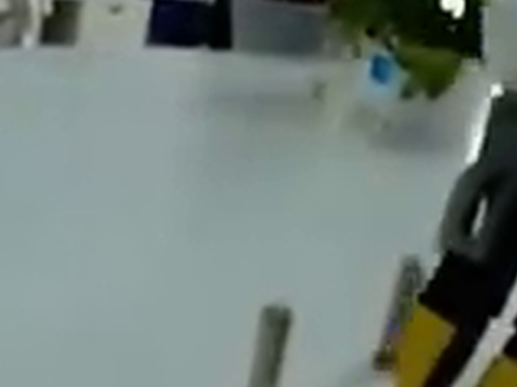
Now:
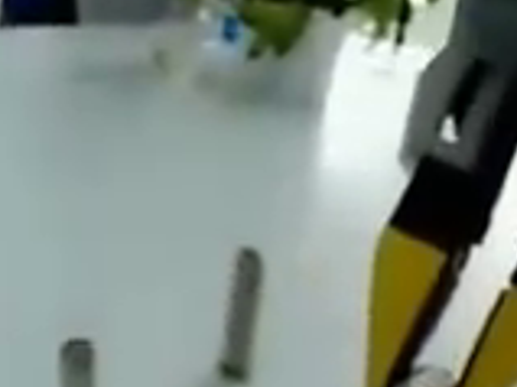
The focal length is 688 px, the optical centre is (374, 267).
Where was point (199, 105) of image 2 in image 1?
[352, 139]
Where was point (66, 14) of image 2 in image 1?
[220, 39]
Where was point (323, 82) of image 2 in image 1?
[468, 128]
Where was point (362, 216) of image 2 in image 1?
hidden
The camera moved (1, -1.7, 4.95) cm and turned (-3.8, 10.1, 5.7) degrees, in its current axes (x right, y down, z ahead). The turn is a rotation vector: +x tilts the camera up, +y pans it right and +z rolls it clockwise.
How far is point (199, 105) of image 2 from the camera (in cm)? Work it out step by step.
Same point in image 1: (352, 139)
Lens distortion: too large to triangulate
Depth ≈ 77.4 cm
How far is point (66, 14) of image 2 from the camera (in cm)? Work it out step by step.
Same point in image 1: (220, 39)
Lens distortion: too large to triangulate
Depth ≈ 135.5 cm
